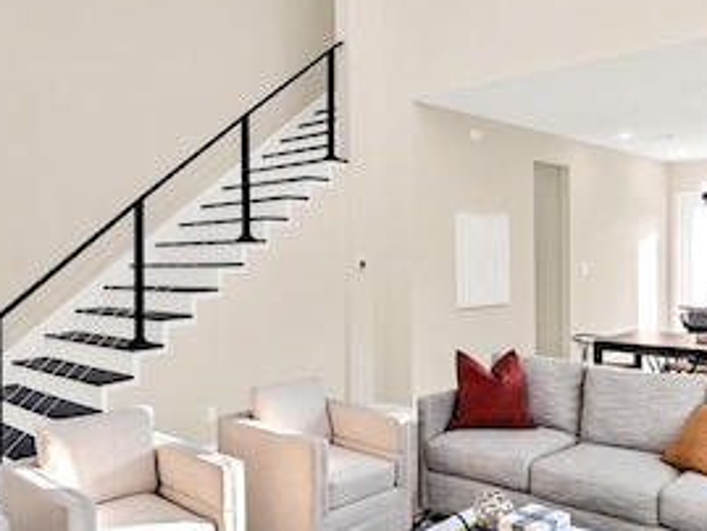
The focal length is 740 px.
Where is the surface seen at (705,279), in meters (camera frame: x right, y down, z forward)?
(4.89, 0.21, 10.59)

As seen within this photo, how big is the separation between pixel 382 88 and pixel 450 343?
2272 mm

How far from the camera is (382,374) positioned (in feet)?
20.3

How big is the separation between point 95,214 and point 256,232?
132 centimetres

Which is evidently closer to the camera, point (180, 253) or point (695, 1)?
point (695, 1)

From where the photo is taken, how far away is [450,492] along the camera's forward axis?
410cm

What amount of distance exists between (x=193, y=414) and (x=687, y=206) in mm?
8352

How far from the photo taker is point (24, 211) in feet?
17.5

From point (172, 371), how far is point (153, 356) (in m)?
0.18

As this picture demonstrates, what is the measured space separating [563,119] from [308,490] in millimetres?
4895

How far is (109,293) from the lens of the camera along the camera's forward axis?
571 cm

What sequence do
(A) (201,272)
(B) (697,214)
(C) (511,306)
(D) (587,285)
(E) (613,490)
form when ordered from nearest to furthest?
(E) (613,490)
(A) (201,272)
(C) (511,306)
(D) (587,285)
(B) (697,214)

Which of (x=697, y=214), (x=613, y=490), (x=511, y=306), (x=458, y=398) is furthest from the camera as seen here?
(x=697, y=214)

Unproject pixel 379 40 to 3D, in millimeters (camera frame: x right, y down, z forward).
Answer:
(202, -1852, 6176)

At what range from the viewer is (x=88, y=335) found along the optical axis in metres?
5.25

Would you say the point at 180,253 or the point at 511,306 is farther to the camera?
the point at 511,306

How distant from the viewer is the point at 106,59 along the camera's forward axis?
19.1 feet

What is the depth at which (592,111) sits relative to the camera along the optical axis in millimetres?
6686

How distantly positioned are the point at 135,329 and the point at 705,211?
342 inches

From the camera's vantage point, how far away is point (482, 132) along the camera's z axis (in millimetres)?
6913

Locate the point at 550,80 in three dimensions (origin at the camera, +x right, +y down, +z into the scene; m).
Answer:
(1.41, -1.33, 5.43)

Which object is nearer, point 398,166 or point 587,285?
point 398,166

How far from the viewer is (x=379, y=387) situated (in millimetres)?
6197
